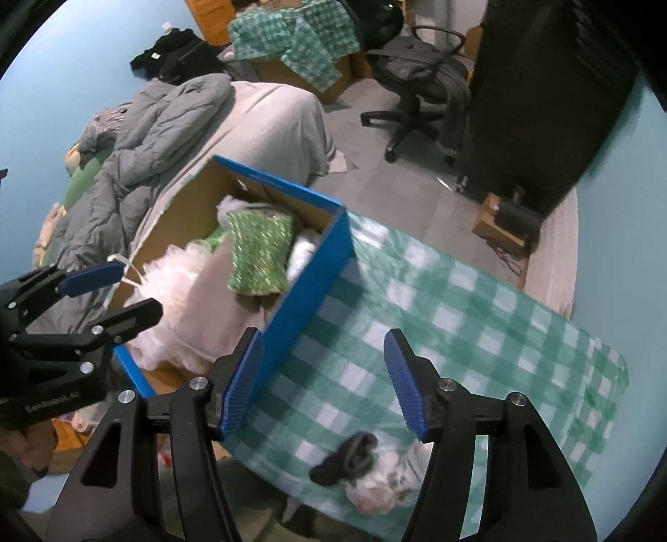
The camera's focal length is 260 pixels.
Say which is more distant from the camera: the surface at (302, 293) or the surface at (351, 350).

The surface at (351, 350)

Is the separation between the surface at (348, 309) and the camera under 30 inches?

Yes

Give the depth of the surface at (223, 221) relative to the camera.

13.9 inches

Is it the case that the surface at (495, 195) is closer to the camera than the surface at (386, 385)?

No

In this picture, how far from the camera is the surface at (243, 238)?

10.7 inches

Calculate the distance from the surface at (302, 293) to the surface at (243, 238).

3.5 inches

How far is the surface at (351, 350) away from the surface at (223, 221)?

9.9 inches

